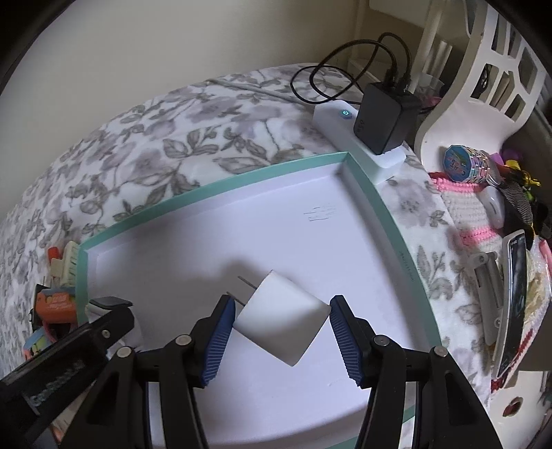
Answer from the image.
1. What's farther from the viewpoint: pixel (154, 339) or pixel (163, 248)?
pixel (163, 248)
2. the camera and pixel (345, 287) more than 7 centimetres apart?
yes
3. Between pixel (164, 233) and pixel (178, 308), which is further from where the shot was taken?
pixel (164, 233)
